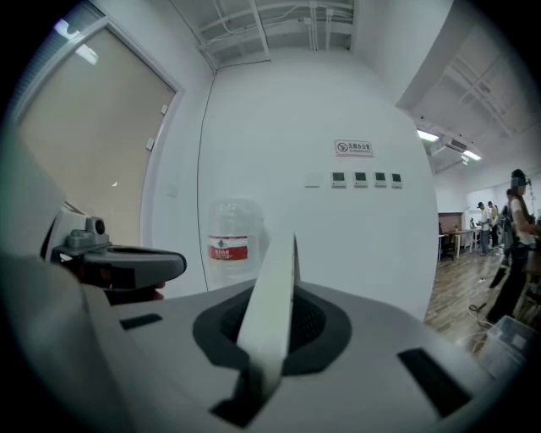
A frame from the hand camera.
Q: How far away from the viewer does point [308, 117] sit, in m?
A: About 0.738 meters from the camera.
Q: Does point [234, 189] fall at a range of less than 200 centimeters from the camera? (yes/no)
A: Yes
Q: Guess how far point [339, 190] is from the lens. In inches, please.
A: Approximately 26.3 inches.
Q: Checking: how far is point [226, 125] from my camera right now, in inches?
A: Point [226, 125] sits about 34.3 inches away.
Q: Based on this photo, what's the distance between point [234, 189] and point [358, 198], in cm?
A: They're about 75.6 centimeters apart.
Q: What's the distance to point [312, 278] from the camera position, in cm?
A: Point [312, 278] sits about 65.8 centimeters away.
